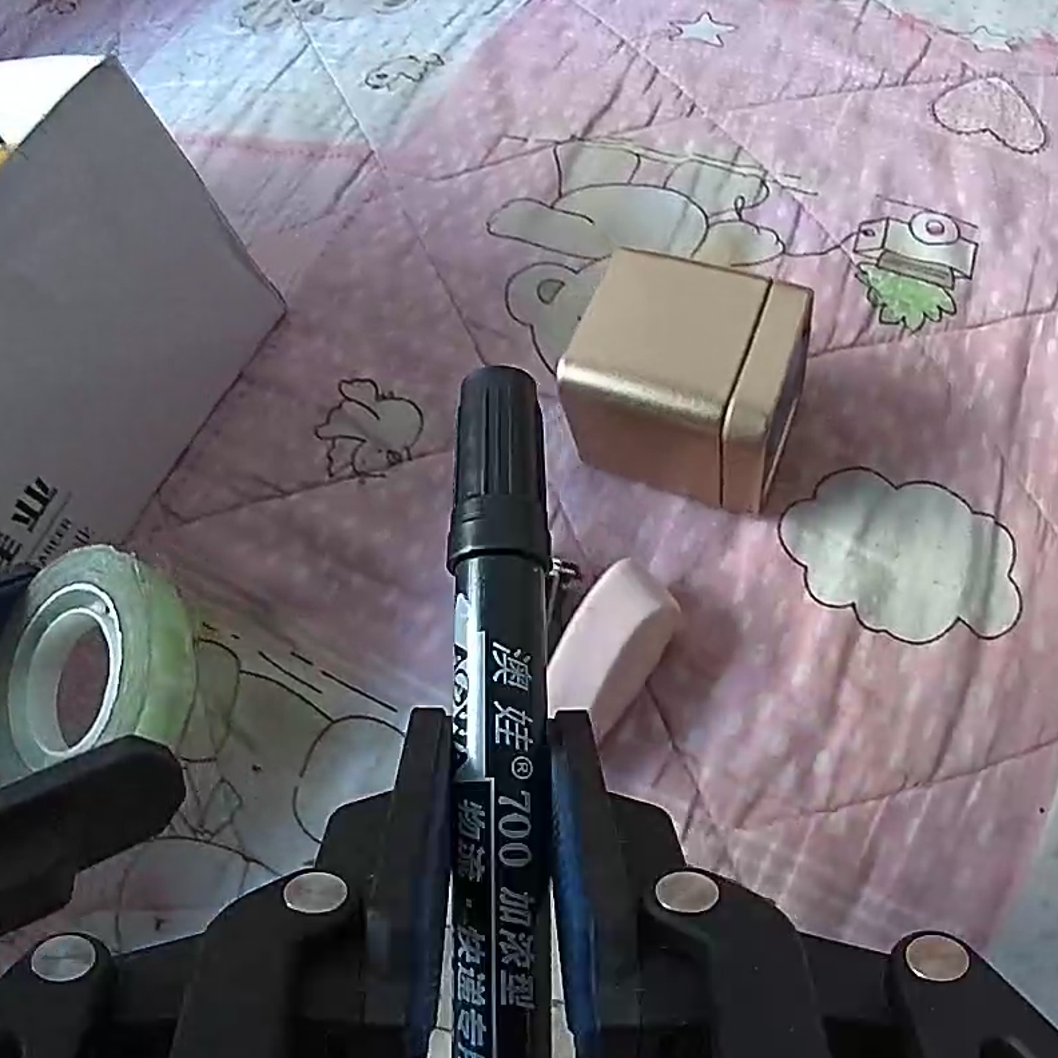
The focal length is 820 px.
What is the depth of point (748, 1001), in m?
0.064
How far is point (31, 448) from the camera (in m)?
0.211
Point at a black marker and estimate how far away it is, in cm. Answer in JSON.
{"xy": [497, 685], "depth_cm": 11.4}
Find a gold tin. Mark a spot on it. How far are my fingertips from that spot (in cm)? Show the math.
Where the fingertips would meet: at (501, 748), depth ≈ 12.9 cm
Gold tin: at (684, 398), depth ≈ 17.9 cm
Forward = object depth - fingertip depth = 17.9 - 12.9 = 5.0 cm
Right of the fingertips ≈ 4.1 cm
Down from the fingertips ≈ -6.4 cm
Total distance = √(forward² + right² + down²) = √(5.0² + 4.1² + (-6.4)²) = 9.1 cm
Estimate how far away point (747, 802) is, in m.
0.178
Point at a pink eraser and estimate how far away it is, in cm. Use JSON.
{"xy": [611, 639], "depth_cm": 18.2}
